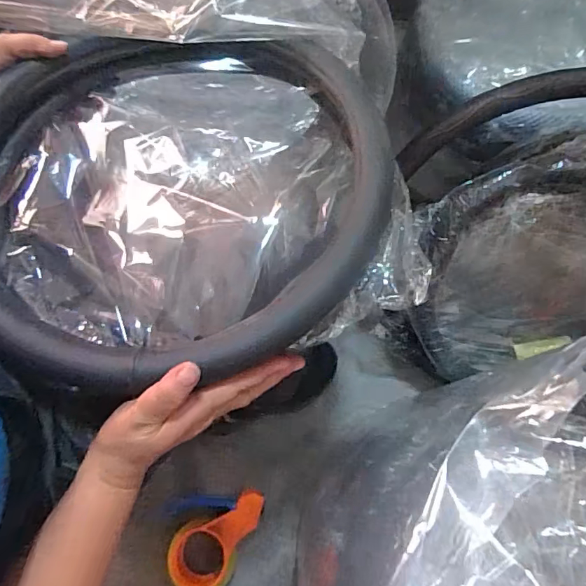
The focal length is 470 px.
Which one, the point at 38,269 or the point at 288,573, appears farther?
the point at 288,573

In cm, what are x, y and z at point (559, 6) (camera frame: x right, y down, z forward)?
(43.7, -47.4, 73.5)

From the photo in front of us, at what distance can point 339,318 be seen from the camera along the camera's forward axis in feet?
1.215

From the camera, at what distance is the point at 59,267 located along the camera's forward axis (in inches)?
15.28

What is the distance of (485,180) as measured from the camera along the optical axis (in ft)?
1.967

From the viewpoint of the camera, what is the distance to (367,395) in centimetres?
80.4

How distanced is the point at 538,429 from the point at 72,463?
1.575ft

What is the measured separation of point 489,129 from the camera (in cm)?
64.6

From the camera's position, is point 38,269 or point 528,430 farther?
point 528,430

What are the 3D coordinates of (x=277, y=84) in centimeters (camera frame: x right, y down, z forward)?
(-1.8, -24.1, 51.4)

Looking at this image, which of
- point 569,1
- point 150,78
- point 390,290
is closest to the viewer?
point 390,290

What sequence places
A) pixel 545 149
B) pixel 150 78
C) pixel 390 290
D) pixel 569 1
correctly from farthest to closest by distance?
pixel 569 1, pixel 545 149, pixel 150 78, pixel 390 290

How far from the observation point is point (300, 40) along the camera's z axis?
0.451m

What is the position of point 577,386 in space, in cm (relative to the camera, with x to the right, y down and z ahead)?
(19.7, 6.3, 33.1)

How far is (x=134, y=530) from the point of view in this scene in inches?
29.00

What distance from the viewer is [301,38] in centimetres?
45.2

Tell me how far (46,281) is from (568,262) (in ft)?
2.246

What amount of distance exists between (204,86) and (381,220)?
0.273 m

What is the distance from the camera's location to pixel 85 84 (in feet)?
1.549

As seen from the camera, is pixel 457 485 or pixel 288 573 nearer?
pixel 457 485

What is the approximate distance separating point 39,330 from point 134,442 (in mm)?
107

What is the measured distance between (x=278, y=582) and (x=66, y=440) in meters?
0.508

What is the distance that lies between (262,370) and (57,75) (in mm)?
363
